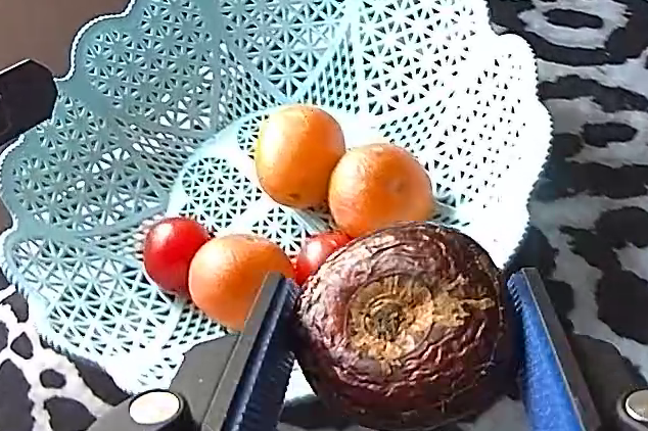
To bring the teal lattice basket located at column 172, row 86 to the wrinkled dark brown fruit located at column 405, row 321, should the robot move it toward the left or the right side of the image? Right.
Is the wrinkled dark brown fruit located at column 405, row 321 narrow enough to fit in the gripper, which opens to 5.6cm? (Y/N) Y.
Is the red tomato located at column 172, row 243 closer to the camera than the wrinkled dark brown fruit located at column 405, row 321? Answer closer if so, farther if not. Farther.
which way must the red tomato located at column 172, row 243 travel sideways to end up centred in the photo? Right.
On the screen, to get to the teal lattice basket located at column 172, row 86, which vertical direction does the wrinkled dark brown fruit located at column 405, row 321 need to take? Up.
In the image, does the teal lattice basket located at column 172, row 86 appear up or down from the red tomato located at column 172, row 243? Up.
